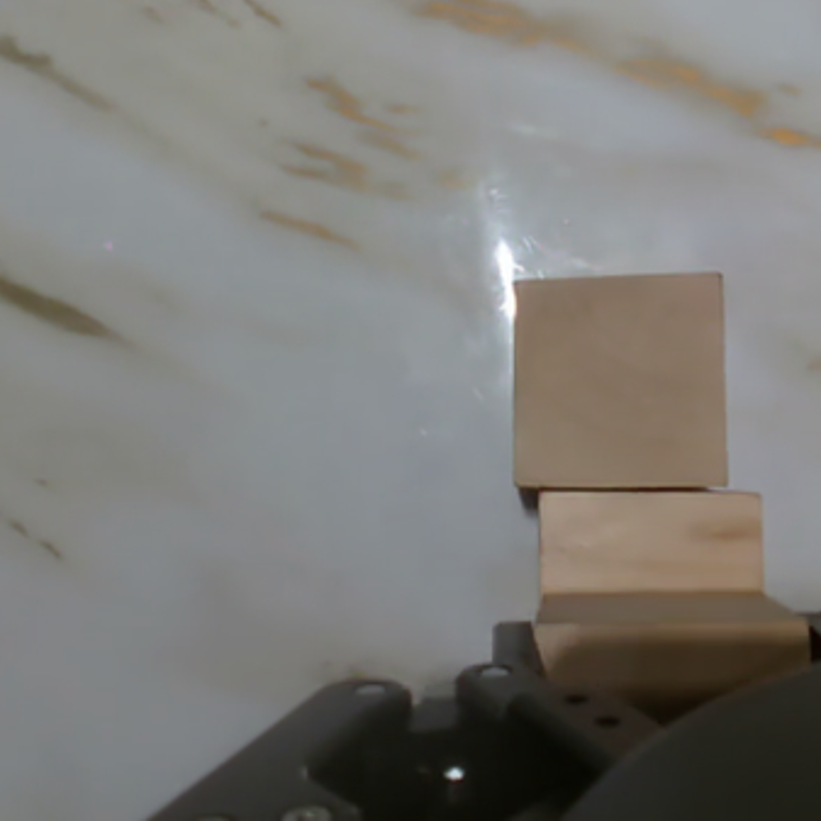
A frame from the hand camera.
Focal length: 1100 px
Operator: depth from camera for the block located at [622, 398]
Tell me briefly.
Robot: Maybe 24.8 centimeters.
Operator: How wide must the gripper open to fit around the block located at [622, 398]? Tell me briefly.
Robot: Best guess: 4.6 centimeters.
